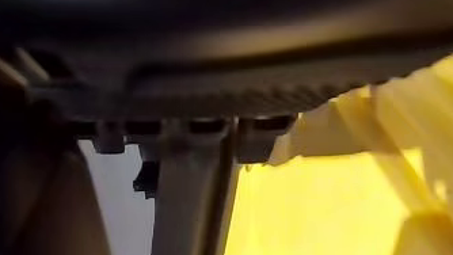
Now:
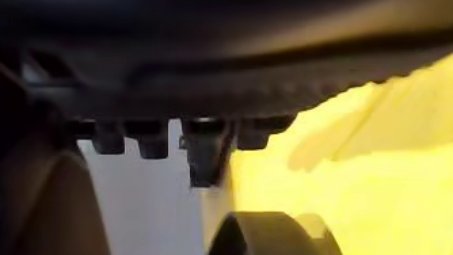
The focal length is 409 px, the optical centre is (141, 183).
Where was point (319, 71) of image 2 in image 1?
on the gripper
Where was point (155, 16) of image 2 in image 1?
on the gripper
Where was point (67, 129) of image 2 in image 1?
on the gripper
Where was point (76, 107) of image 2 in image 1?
on the gripper
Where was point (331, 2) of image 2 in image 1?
on the gripper
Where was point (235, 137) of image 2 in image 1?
on the gripper
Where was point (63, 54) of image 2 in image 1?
on the gripper
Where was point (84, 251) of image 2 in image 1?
on the gripper
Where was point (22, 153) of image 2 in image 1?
on the gripper
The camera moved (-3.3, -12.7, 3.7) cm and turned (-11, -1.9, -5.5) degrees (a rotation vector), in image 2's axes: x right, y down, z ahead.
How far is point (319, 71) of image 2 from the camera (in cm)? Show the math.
In image 1: it moves with the camera, so can't triangulate
Estimated depth ≈ 6.2 cm
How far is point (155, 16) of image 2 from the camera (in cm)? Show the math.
In image 1: it moves with the camera, so can't triangulate
Estimated depth ≈ 5.2 cm
